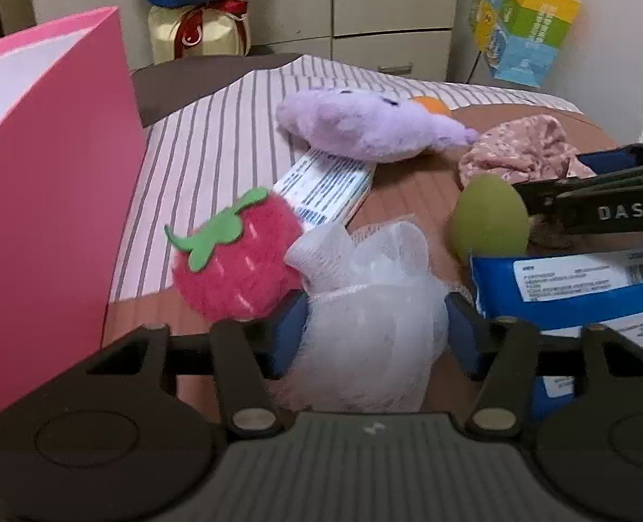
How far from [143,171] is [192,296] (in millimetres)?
142

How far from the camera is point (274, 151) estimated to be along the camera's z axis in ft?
0.90

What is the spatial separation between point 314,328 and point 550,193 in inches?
5.72

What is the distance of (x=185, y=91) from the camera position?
35.3 centimetres

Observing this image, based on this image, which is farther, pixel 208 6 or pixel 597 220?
pixel 208 6

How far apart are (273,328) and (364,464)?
2.46 inches

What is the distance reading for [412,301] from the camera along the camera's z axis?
134mm

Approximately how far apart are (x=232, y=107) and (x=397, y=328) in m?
0.26

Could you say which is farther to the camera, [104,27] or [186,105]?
[186,105]

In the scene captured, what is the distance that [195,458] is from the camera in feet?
0.18

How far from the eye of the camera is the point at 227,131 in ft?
0.95

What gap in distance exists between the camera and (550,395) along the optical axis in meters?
0.14

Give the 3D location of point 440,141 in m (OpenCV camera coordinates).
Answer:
(0.069, -0.069, 0.222)

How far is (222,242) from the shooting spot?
16.3 centimetres

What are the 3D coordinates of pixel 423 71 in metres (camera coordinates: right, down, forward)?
(0.281, -0.531, 1.035)

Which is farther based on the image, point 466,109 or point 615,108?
point 615,108

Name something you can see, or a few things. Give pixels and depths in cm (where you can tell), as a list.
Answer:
- blue packet [598,300]: 15.8 cm
- red strawberry plush [237,265]: 15.9 cm
- white-blue packet [325,191]: 21.5 cm
- open pink box [26,196]: 12.1 cm
- white mesh bath puff [367,317]

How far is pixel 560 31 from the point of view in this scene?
0.53 metres
